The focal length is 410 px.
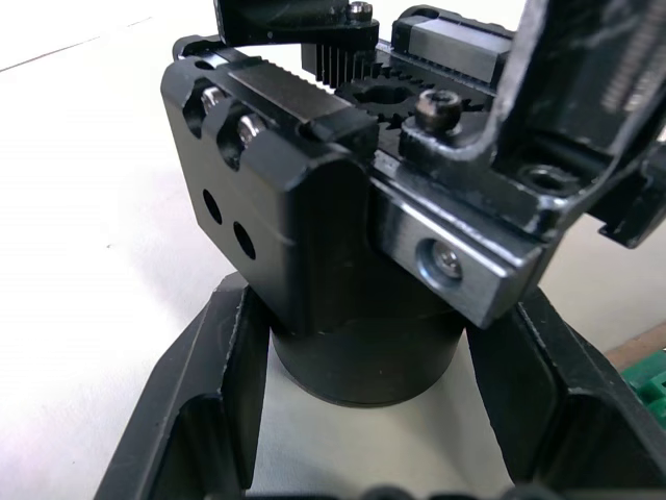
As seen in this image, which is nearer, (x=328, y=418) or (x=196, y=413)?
(x=196, y=413)

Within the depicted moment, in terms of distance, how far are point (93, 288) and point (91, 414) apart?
0.04 metres

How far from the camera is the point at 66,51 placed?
0.23m

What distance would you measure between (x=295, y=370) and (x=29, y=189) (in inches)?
4.74

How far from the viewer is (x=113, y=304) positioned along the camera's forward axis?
0.11 m

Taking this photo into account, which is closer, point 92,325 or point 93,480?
point 93,480

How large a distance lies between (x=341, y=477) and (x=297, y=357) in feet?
0.09

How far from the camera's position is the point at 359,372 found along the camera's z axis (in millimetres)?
76

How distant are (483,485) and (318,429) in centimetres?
3.5

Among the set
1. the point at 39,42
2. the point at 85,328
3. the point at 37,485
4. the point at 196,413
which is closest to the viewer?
the point at 196,413

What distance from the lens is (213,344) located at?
62mm

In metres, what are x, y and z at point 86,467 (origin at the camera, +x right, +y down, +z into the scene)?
(-0.049, 0.044, 0.082)

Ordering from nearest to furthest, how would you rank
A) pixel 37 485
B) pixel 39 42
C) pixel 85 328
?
1. pixel 37 485
2. pixel 85 328
3. pixel 39 42

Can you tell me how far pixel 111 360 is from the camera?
98 millimetres

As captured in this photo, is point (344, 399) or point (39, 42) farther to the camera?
point (39, 42)

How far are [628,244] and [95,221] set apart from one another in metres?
0.14

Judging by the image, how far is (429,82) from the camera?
6.8 centimetres

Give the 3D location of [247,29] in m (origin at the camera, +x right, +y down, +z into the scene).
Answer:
(-0.015, -0.038, 0.072)

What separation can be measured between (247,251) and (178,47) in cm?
3.8

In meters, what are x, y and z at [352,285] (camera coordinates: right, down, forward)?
(0.003, 0.005, 0.057)

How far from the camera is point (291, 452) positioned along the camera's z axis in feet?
0.28

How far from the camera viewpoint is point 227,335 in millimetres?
63

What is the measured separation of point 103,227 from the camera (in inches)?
5.05
